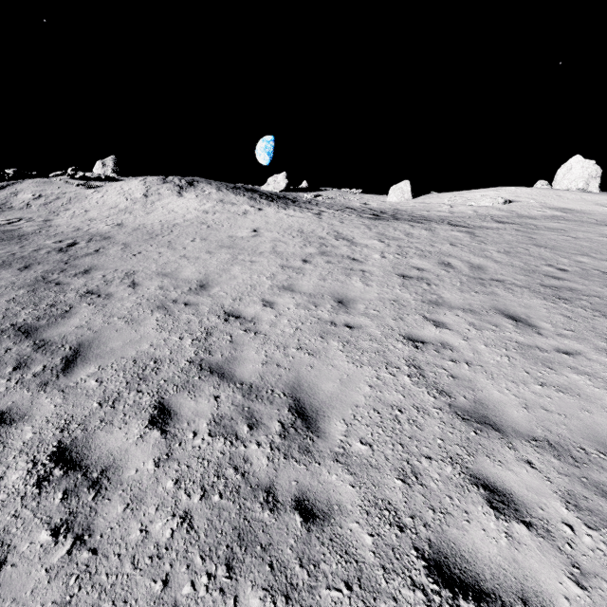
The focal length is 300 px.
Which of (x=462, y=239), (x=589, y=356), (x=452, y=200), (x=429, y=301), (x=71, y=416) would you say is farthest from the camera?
(x=452, y=200)

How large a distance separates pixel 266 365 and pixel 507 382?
4052mm

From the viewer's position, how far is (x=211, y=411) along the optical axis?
4281 mm

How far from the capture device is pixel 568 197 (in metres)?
25.0

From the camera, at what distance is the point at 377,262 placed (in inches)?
452

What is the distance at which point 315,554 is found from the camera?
107 inches

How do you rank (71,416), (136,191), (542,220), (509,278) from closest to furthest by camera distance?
(71,416) < (509,278) < (542,220) < (136,191)

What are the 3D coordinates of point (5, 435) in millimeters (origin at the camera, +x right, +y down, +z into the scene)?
(-3666, 1626, 3730)

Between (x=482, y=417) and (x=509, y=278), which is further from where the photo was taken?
(x=509, y=278)

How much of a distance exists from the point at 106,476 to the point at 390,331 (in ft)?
17.6

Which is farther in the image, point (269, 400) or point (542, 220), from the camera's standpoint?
point (542, 220)

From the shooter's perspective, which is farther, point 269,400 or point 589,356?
point 589,356

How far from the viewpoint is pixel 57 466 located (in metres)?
3.39

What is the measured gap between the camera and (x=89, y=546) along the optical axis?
8.80 ft

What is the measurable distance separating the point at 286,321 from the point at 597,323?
7055 millimetres

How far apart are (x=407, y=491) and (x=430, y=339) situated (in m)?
3.64

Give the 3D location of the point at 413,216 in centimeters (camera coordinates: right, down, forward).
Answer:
(847, -665, 2327)

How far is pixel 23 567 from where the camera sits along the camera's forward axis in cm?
252

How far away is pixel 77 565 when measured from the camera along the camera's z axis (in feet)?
8.37

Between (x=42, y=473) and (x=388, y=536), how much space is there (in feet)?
12.1

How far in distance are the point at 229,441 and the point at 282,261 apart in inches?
331

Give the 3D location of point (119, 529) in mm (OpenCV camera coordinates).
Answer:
(-1714, 2102, 2820)

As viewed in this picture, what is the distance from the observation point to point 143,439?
12.4 ft
